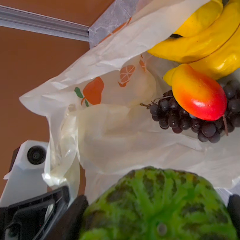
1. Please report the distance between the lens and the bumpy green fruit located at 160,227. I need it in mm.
72 millimeters.
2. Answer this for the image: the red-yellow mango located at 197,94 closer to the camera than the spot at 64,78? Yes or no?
No.
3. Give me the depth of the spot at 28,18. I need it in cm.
69.4 centimeters.
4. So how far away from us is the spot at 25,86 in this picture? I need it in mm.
708 millimeters.
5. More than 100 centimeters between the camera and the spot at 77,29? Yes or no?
No.
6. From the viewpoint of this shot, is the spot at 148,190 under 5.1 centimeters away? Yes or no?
No.
